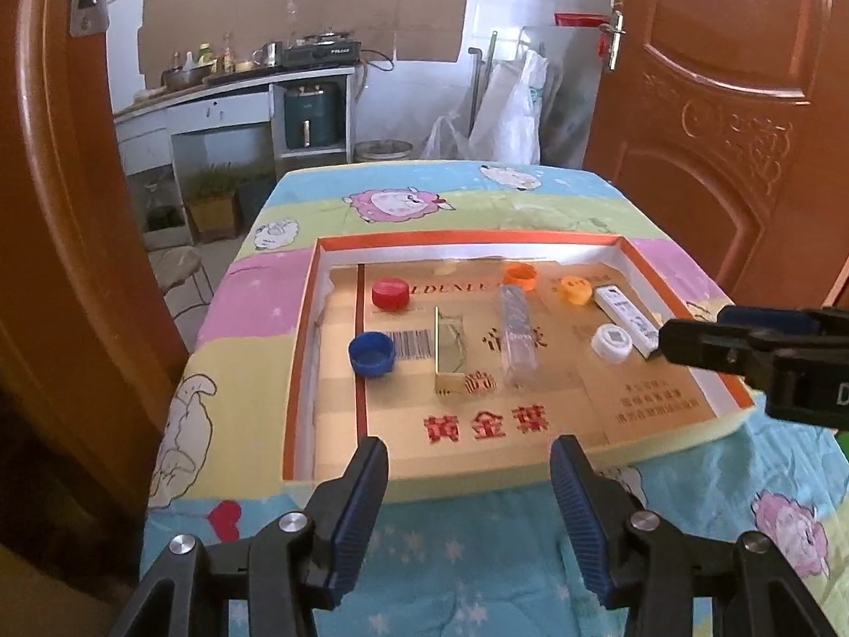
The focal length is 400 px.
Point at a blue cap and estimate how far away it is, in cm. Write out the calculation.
Position in the image: (370, 353)
Endpoints: (349, 357), (394, 351)
Size in the image = √((394 − 349)² + (357 − 351)²) = 45 px
Real size ≈ 3.0 cm
Depth = focal length × real size / size in the image = 400 × 3.0 / 45 = 26.7 cm
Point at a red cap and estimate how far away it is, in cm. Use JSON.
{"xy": [391, 295], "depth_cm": 29.3}
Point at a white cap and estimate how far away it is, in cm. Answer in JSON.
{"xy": [612, 341], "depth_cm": 27.8}
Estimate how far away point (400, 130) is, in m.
1.81
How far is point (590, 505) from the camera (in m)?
0.08
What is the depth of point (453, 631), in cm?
14.7
